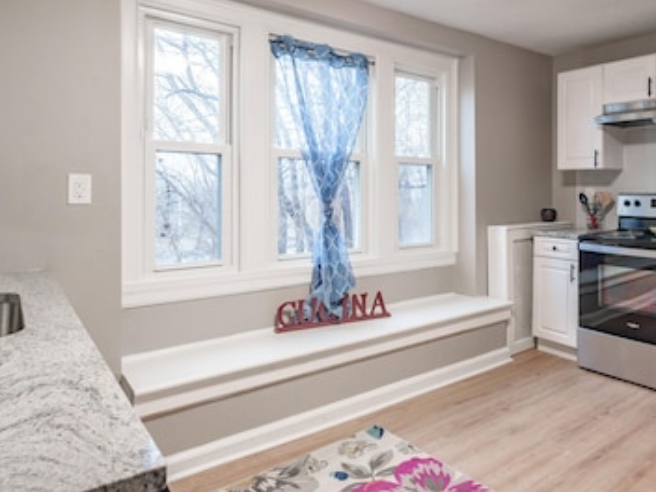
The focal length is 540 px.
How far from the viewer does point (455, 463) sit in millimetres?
2456

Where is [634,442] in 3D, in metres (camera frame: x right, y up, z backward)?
(1.49, -0.95, -2.50)

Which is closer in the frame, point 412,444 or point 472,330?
point 412,444

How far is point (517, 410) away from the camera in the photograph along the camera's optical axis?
2.96 m

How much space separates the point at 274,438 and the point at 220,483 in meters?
0.36

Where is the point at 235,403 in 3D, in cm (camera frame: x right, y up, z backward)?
(-40, -71, -267)

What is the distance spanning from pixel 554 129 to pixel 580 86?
554 millimetres

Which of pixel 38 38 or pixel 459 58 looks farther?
pixel 459 58

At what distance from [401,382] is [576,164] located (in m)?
2.10

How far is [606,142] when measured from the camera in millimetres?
3663

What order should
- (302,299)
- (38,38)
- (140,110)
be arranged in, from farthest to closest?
(302,299)
(140,110)
(38,38)

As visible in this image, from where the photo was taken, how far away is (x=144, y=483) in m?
0.69

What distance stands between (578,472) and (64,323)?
81.3 inches

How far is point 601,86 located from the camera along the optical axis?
11.6 ft

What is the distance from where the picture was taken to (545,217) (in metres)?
4.13

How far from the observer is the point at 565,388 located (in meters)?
3.21

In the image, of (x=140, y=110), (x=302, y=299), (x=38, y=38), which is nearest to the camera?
(x=38, y=38)

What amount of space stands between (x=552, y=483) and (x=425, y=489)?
53 cm

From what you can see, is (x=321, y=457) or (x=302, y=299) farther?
(x=302, y=299)

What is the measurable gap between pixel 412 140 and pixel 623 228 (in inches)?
66.8

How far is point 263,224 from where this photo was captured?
3163mm

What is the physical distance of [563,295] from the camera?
12.0ft

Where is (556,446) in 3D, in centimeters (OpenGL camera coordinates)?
(110, -95, -253)
